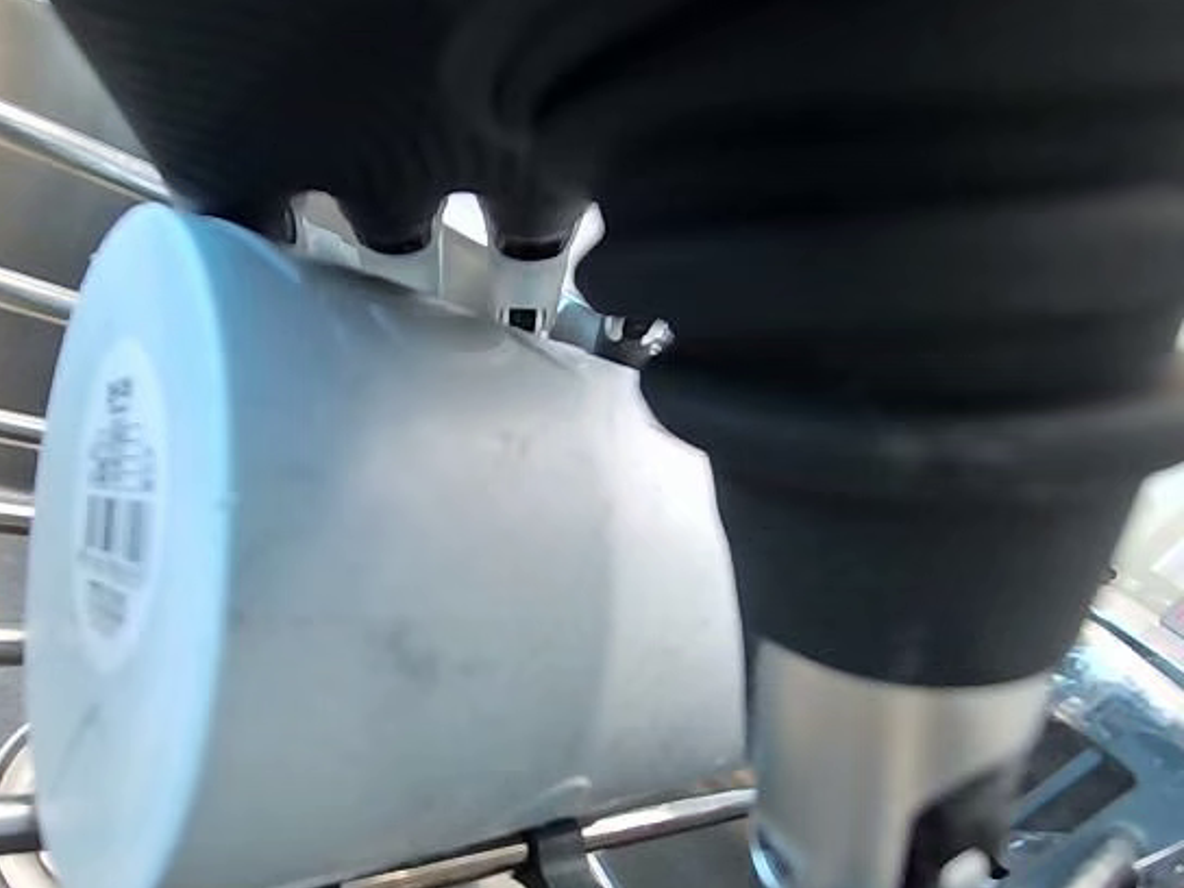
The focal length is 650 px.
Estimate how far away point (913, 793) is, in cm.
6.9
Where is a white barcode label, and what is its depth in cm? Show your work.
Location: (122, 469)
Edge pixels: (112, 665), (127, 343)
Size in pixels = sqrt((127 - 112)**2 + (665 - 343)**2) = 322 px
Physical size ~ 4.2 cm
Depth = focal length * physical size / size in pixels = 650 * 4.2 / 322 = 8.5 cm
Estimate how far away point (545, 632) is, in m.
0.086
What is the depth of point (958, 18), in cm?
4.0
